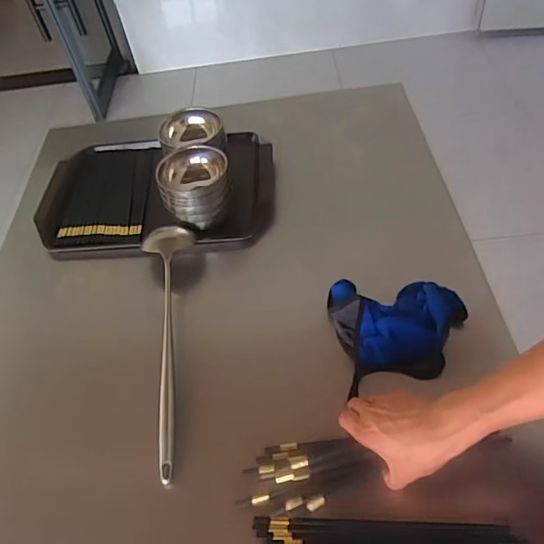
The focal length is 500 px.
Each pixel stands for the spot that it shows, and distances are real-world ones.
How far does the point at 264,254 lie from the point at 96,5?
7.323ft

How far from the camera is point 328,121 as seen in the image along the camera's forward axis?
1.005m

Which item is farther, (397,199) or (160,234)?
(397,199)

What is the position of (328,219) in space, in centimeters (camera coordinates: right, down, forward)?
(9.9, -9.4, 87.7)

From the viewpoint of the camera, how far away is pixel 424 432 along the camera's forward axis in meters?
0.489

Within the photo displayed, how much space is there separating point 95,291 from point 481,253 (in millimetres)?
1445

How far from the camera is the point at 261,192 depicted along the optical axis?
892mm

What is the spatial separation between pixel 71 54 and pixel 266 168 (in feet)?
6.298

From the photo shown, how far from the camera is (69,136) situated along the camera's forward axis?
104.1 cm

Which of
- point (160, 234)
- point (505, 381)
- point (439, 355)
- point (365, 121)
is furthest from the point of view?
point (365, 121)

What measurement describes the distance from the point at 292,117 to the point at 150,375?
620 millimetres

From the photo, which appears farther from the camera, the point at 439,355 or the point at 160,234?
the point at 160,234

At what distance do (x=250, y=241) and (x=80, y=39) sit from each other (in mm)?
1927

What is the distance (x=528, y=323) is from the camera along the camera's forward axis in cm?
172.2

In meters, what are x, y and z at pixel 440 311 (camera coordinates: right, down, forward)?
(0.223, 0.052, 0.653)

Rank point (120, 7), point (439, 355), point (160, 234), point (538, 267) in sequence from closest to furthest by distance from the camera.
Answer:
point (439, 355)
point (160, 234)
point (538, 267)
point (120, 7)

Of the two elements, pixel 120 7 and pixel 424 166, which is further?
pixel 120 7

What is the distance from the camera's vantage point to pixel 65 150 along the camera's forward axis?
1.015 meters

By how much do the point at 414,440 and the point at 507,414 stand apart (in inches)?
3.59

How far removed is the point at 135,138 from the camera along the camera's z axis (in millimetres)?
1013

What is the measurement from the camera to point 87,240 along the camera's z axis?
0.854 m

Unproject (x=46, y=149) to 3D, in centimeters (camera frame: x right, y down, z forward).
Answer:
(-46.0, -24.9, 100.9)

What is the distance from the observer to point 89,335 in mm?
957
